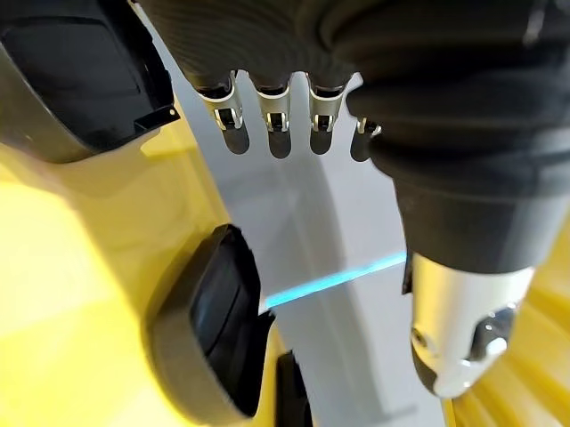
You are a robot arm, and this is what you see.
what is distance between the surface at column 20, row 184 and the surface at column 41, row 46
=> Approx. 5.5 centimeters
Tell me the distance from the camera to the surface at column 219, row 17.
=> Approx. 6.9 centimeters
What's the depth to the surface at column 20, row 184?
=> Approx. 8.5 centimeters
